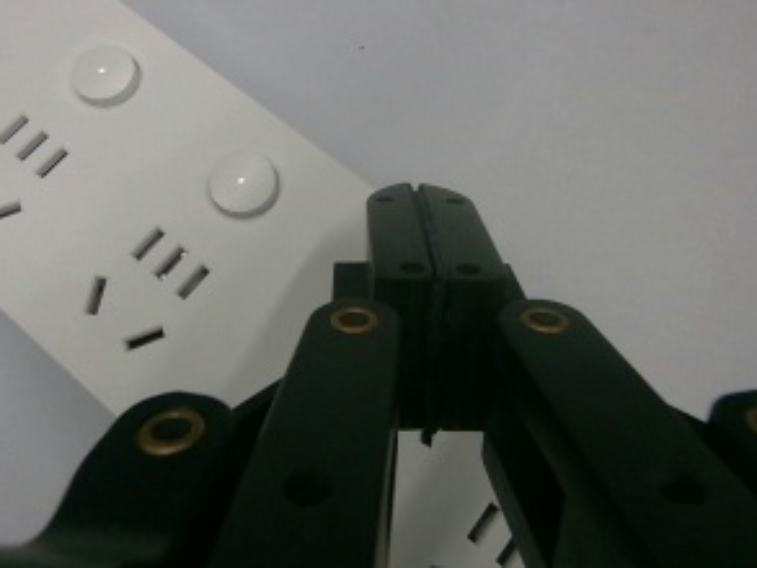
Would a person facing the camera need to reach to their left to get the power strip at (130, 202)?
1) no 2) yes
1)
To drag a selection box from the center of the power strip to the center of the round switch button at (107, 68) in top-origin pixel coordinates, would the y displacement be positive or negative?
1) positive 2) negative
2)
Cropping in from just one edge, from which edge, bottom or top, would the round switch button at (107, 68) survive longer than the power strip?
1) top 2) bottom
2)
